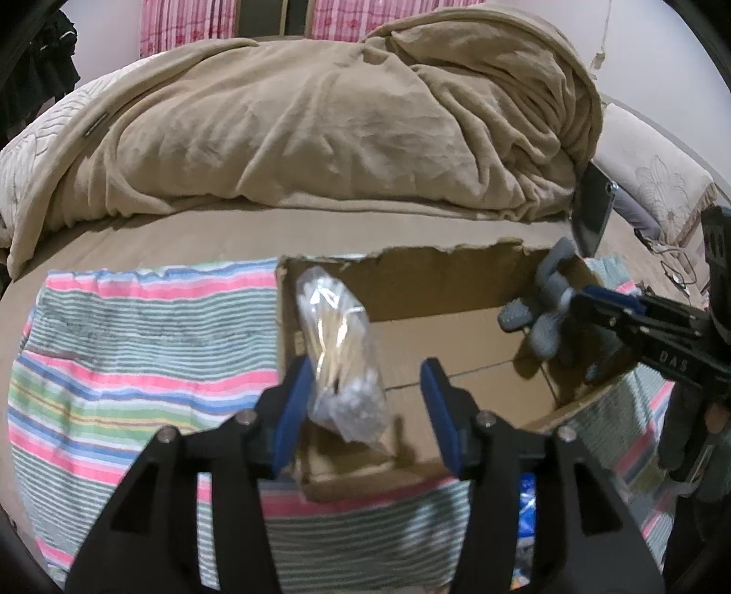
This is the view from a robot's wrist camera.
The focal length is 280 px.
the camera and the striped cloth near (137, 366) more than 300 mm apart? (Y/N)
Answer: N
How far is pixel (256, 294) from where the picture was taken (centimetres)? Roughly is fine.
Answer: It's about 20 cm away.
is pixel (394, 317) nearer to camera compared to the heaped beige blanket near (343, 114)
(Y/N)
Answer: Y
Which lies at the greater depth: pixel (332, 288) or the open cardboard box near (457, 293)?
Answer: Probably the open cardboard box near (457, 293).
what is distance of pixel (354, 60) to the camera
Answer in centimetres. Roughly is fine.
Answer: 41 cm or so.
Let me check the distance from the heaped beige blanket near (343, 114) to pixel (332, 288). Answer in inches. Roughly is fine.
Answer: ~11 in
